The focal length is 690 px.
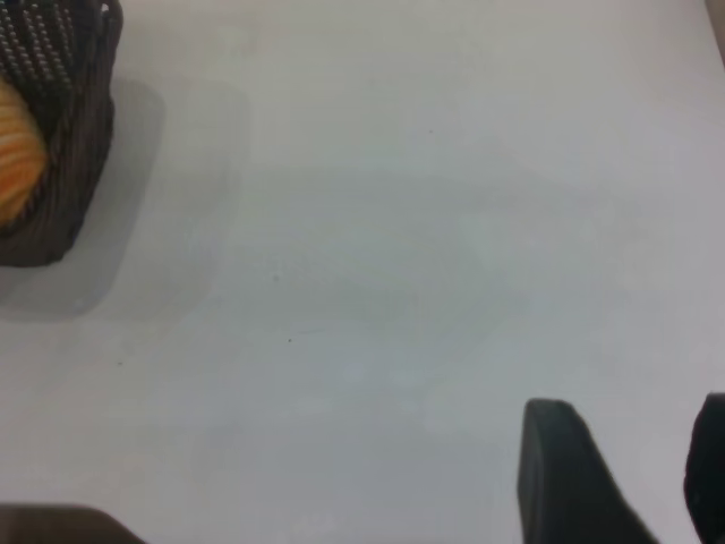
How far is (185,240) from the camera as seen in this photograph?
472 millimetres

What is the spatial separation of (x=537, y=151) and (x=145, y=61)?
308 mm

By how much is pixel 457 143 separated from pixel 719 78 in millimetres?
219

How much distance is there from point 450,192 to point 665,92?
19.5 centimetres

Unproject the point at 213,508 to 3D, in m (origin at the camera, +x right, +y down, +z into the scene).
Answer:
(-0.081, 0.131, 0.395)

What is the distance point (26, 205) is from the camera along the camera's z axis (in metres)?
0.37

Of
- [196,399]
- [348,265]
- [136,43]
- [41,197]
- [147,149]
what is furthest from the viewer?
[136,43]

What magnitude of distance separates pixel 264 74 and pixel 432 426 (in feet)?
0.98

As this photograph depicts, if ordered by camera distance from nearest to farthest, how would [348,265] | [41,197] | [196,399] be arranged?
[41,197] < [196,399] < [348,265]

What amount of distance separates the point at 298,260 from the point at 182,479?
0.16 meters

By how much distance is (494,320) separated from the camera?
45.1cm

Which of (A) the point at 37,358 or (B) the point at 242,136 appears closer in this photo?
(A) the point at 37,358

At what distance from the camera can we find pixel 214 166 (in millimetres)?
499

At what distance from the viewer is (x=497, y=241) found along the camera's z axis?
0.48m

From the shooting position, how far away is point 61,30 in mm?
464

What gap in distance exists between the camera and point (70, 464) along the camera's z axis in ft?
1.33

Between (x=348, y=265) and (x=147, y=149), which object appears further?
(x=147, y=149)

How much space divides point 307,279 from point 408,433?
0.398 feet

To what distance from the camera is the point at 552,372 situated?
436 mm

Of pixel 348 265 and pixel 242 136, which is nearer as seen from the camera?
pixel 348 265

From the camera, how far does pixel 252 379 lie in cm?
43.0

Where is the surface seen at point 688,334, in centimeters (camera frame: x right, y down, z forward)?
(21.4, 3.7, 44.9)

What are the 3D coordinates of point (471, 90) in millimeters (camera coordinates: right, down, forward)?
(89, -145, 534)
